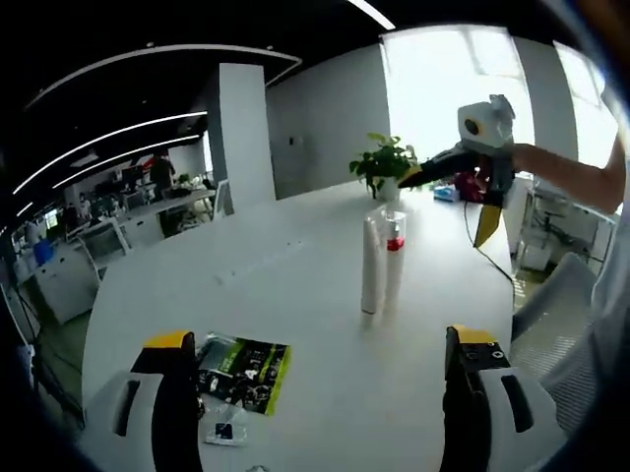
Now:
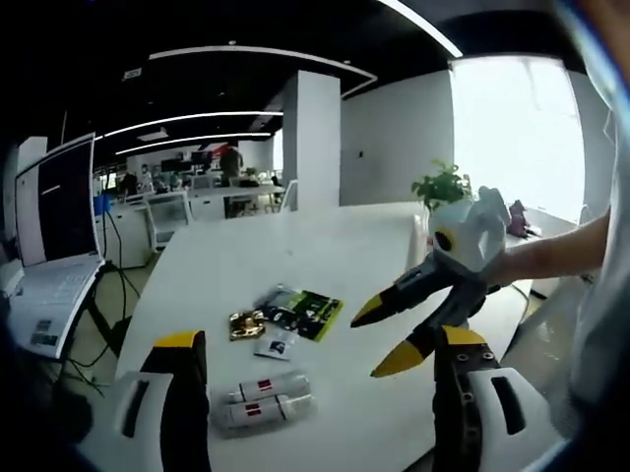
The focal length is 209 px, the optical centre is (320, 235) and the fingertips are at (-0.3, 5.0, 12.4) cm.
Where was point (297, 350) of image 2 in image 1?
[248, 431]
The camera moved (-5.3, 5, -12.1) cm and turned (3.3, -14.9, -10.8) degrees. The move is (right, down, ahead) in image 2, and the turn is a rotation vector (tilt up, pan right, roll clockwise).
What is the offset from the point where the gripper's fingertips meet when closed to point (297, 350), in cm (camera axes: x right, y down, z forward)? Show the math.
Same point in image 1: (248, 431)
Lens distortion: too large to triangulate
Depth ≈ 28.4 cm
Right of the camera ≈ -3.4 cm
Down from the camera ≈ 17.5 cm
Offset = (right, down, depth) − fingertips = (-3.4, 17.5, 28.4) − (-0.3, 5.0, 12.4) = (-3.1, 12.5, 16.0) cm
Is that point where the fingertips would close? no
